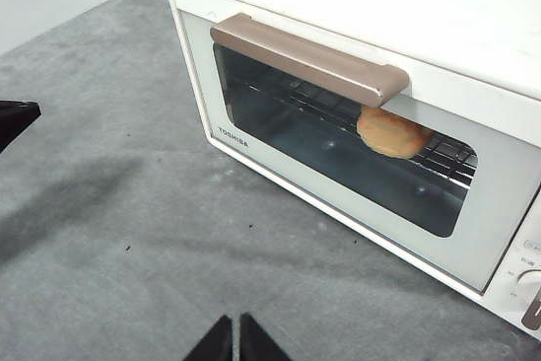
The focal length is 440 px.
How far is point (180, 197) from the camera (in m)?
0.469
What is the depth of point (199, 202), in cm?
46.1
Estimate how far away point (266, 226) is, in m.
0.428
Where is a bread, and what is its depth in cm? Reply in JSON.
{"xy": [393, 135], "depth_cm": 30.6}
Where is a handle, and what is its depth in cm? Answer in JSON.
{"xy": [369, 83], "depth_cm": 23.3}
